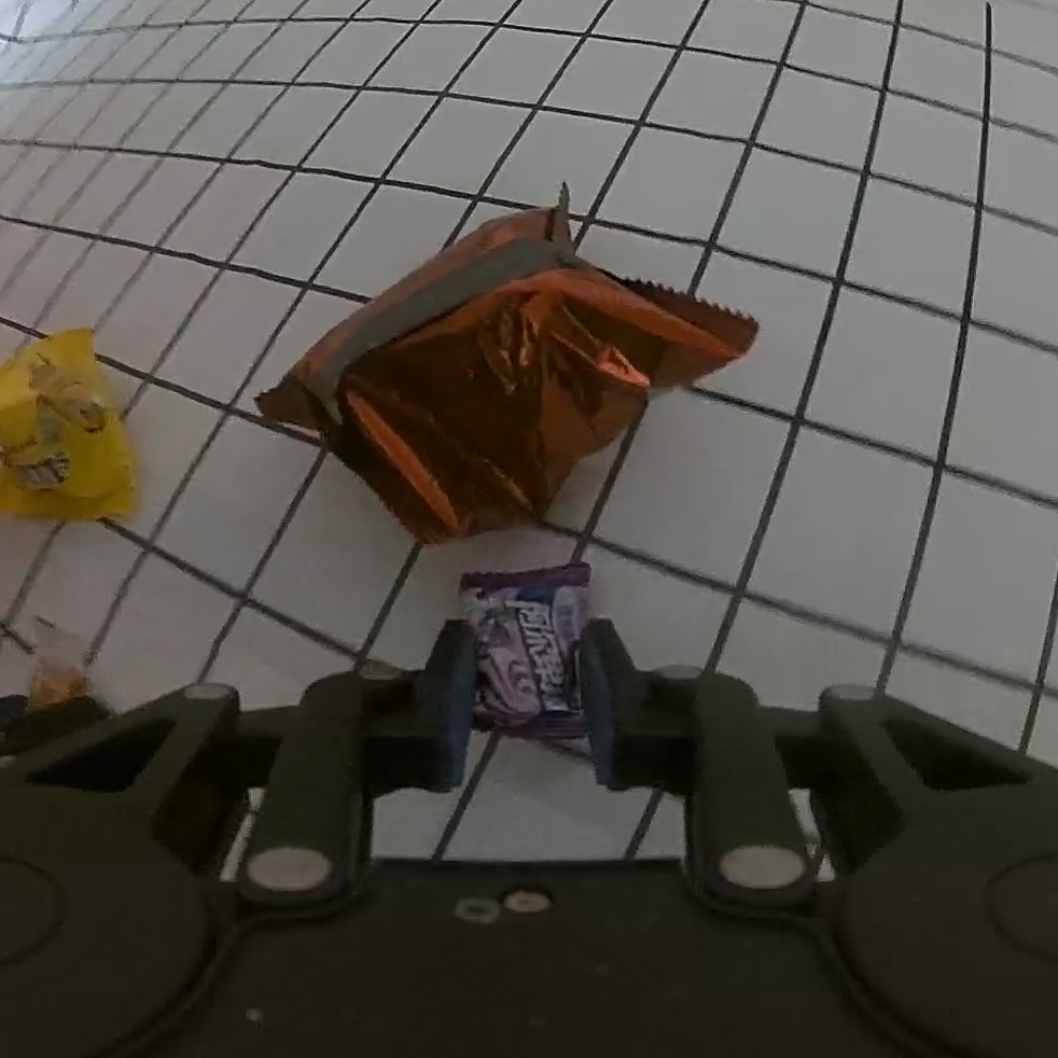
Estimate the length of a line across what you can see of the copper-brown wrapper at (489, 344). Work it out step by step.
Real size ~ 5.7 cm
Edges: (424, 264), (581, 458)
Size in the image = sqrt((581 - 424)**2 + (458 - 264)**2) = 250 px
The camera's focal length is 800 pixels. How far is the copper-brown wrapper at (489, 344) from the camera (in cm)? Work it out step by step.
Distance = focal length * real size / size in the image = 800 * 5.7 / 250 = 18.2 cm
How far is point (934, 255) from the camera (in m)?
0.209
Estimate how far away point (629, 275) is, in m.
0.223
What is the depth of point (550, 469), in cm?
17.9
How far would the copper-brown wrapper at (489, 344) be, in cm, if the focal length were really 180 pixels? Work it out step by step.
Distance = focal length * real size / size in the image = 180 * 5.7 / 250 = 4.1 cm
